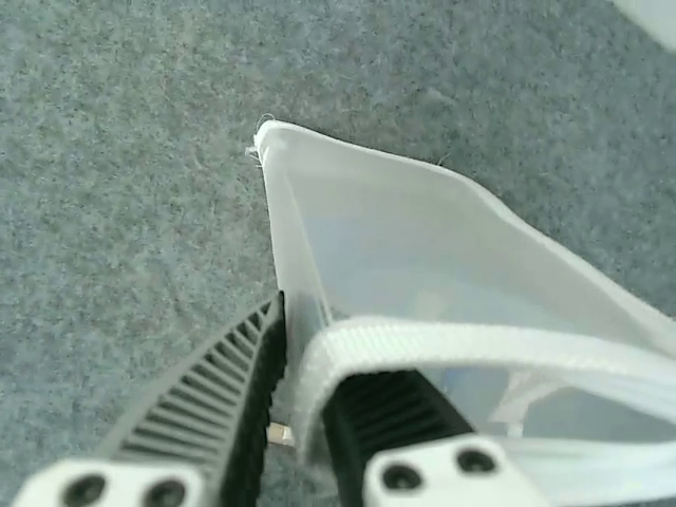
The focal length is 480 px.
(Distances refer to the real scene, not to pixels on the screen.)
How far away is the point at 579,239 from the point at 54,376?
0.35 m

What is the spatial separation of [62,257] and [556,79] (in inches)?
13.56

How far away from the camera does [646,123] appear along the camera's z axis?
1.221 feet

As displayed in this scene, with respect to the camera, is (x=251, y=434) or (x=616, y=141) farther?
(x=616, y=141)

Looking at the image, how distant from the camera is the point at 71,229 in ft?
0.86

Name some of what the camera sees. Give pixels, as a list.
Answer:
- pouch (424,255)

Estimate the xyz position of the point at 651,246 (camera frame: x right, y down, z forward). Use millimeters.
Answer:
(245, -6, 375)

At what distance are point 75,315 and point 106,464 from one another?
218 millimetres

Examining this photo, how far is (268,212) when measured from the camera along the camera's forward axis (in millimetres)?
291

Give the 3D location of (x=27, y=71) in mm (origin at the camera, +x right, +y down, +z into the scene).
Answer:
(-166, -98, 256)

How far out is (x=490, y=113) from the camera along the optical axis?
332mm

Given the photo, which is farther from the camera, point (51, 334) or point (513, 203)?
point (513, 203)

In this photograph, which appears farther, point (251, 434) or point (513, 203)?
point (513, 203)

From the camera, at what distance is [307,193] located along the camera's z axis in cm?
27.2

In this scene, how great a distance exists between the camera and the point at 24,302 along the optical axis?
256 mm

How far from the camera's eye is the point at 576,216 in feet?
1.16

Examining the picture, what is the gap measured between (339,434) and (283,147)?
0.23 metres

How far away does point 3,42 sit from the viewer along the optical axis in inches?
9.94
